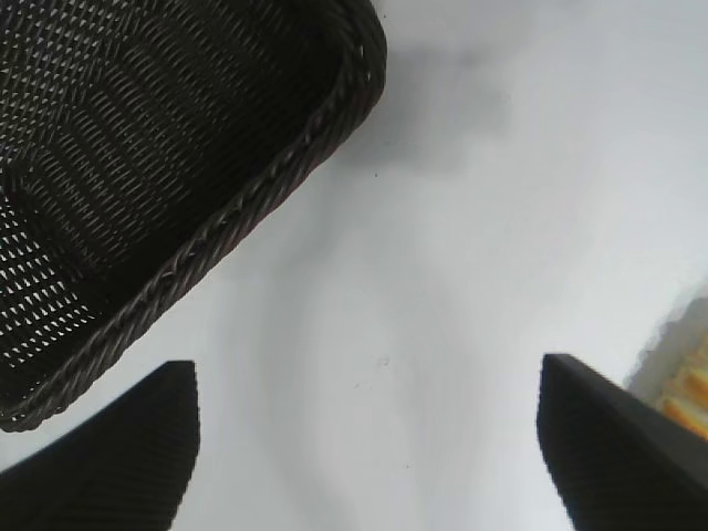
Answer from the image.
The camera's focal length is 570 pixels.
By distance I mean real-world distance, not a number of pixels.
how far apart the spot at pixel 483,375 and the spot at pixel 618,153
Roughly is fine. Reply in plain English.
Best guess: 130 mm.
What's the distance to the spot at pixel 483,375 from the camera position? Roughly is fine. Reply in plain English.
Around 300 mm.
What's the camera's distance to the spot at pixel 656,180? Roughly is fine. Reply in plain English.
It's about 275 mm away.
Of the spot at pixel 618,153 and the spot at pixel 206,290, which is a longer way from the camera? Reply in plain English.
The spot at pixel 206,290, I'd say.
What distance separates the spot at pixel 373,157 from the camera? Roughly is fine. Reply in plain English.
Approximately 309 mm.
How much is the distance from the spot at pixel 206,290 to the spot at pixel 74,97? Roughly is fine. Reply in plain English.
About 135 mm apart.
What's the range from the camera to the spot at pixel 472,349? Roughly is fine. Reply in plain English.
Roughly 301 mm from the viewpoint.
